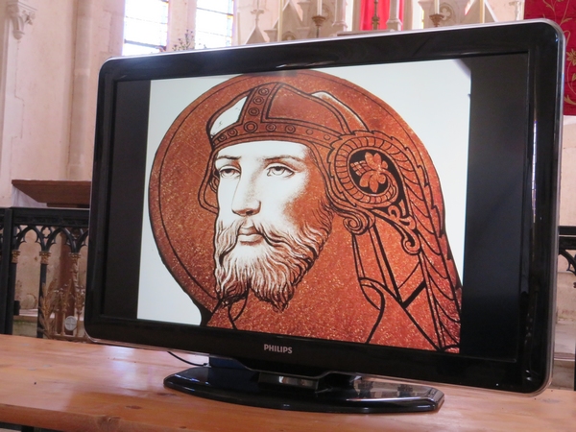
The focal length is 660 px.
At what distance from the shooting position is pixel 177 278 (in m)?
1.21

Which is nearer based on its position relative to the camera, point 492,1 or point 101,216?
point 101,216

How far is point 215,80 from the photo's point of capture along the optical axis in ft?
4.01

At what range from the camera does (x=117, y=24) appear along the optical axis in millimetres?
6445

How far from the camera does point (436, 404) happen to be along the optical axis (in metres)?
1.05

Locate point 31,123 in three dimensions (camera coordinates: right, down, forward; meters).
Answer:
(-2.13, -0.77, 5.49)

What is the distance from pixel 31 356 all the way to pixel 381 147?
2.68ft

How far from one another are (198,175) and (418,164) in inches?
15.8

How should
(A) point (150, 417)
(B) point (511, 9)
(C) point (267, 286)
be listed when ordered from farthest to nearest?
(B) point (511, 9) > (C) point (267, 286) > (A) point (150, 417)

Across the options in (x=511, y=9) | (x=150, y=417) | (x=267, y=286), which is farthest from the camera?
(x=511, y=9)

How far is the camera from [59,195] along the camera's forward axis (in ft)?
10.8

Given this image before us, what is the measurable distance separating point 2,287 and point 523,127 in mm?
1871

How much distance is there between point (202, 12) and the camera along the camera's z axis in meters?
7.49

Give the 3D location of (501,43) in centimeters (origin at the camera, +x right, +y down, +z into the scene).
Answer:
(32, -26, 100)

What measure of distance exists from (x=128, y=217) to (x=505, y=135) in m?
0.71

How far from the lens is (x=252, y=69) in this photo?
1.19 metres

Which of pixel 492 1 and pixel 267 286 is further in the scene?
pixel 492 1

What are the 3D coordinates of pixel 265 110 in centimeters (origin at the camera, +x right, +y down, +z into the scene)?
(-4, -18, 116)

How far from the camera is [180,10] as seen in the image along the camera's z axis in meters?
7.19

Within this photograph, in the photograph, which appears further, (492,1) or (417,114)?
(492,1)

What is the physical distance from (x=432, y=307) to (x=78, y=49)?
569cm

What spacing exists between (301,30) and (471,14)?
1158 millimetres

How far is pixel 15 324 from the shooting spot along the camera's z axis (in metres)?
4.59
